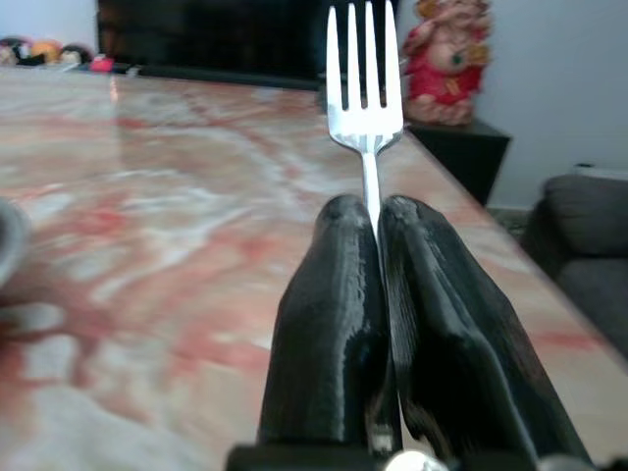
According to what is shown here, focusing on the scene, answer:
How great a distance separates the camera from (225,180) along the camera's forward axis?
391mm

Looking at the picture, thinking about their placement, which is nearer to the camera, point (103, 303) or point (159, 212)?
point (103, 303)

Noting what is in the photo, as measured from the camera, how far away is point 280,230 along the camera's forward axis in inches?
12.24

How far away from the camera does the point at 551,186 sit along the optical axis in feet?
3.665

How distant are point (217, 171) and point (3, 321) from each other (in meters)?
0.243

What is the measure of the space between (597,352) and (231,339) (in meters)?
0.213

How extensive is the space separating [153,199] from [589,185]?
3.781 ft

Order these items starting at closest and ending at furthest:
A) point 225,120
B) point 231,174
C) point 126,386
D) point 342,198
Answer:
1. point 342,198
2. point 126,386
3. point 231,174
4. point 225,120

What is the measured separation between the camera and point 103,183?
0.358 meters

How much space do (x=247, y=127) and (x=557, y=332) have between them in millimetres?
461

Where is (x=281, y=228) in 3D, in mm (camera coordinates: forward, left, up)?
(314, 24, 4)

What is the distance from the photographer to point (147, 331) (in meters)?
0.205

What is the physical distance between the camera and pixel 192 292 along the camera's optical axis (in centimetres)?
23.7

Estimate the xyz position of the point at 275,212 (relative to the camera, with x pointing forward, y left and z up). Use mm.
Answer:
(337, 31, 18)

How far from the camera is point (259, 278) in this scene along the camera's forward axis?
0.836 feet

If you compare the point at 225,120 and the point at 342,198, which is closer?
the point at 342,198

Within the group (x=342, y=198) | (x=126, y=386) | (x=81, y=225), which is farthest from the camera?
(x=81, y=225)

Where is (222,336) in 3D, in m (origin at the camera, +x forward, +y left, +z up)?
(0.208, 0.047, -0.055)

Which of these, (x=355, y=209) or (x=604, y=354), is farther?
(x=604, y=354)

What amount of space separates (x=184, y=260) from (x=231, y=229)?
5.2 cm

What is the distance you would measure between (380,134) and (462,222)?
27.0 centimetres

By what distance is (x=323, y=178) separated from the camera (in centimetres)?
41.8

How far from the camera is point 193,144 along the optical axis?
47.6cm
